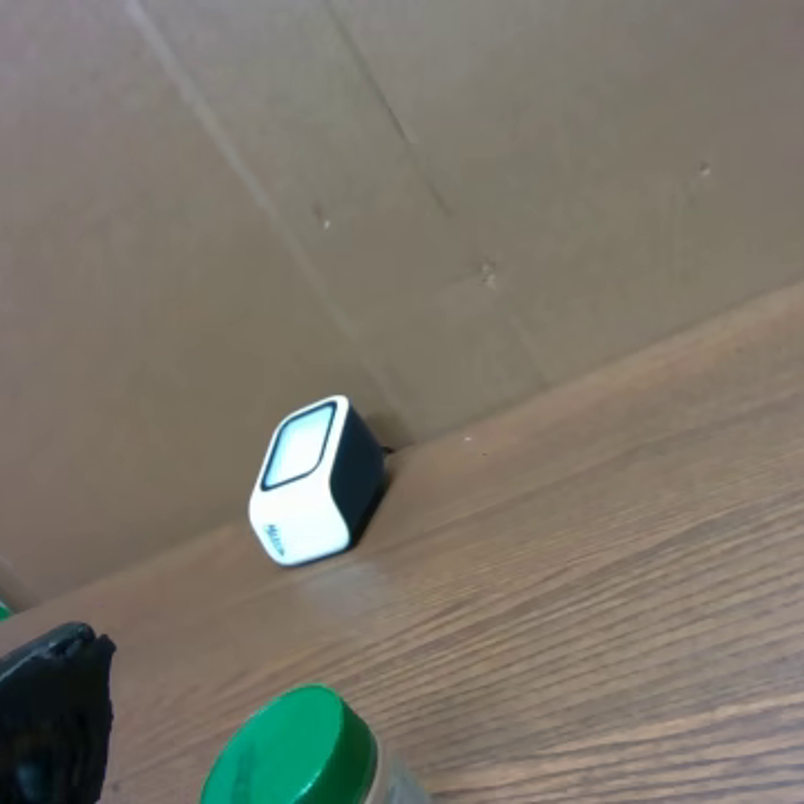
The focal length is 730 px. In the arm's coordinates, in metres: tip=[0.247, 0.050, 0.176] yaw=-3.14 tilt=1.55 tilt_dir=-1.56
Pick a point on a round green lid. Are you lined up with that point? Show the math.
Round green lid: pixel (300, 755)
Spot straight below the gripper: below the picture
Error right in the picture ~ -0.144 m
Error up in the picture ~ 0.114 m
Picture right, in the arm's axes = (cos(yaw), sin(yaw)) = (cos(-3.14), sin(-3.14)) = (-1.000, -0.002)
Picture up, in the arm's axes = (-sin(yaw), cos(yaw)) = (0.002, -1.000)
Move = error right * picture right + error up * picture up = -0.144 * (-1.000, -0.002) + 0.114 * (0.002, -1.000) = (0.144, -0.114) m
New position = tip + move = (0.247, 0.050) + (0.144, -0.114) = (0.391, -0.064) m
Distance to move = sqrt(0.144**2 + (-0.114)**2) = 0.184 m
Lined up (within 0.02 m)? 0.184 >= 0.02, so no
